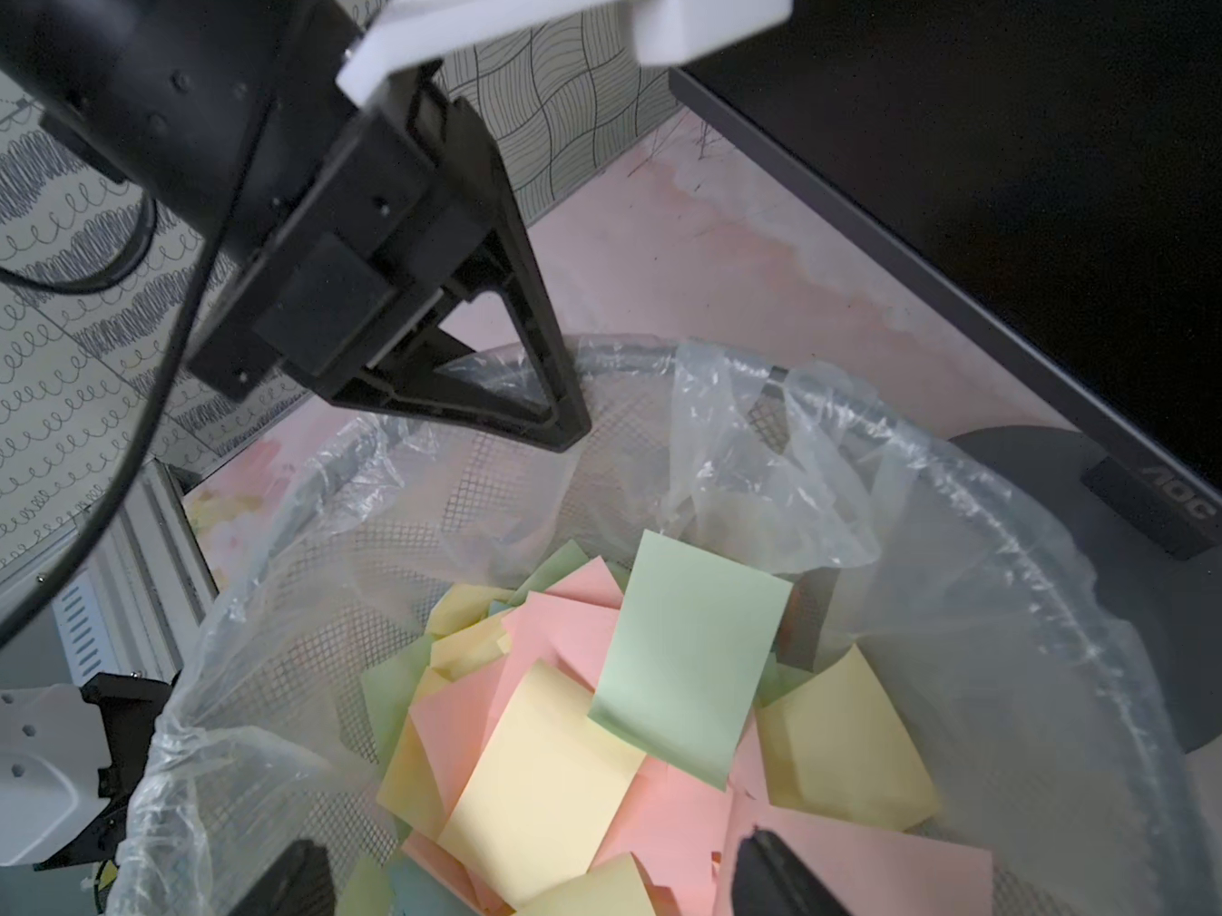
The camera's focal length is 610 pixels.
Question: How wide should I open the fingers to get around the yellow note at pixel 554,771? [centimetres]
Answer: 5.6

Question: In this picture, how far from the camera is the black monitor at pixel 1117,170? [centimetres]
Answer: 19.5

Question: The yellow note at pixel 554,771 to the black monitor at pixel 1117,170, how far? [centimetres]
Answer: 26.9

